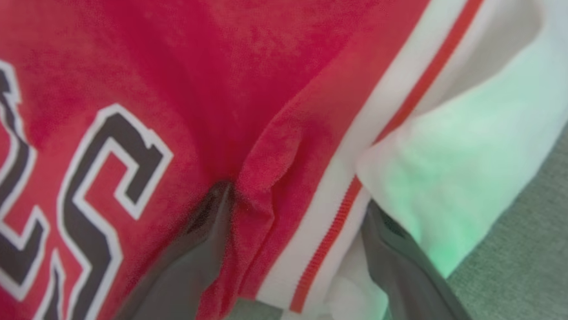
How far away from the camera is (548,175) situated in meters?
0.09

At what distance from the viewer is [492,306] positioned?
0.10 m

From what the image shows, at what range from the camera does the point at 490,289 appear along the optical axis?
3.74 inches

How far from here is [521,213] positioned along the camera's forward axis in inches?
3.63

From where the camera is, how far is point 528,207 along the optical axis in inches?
3.63

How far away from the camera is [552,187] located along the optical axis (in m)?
0.09
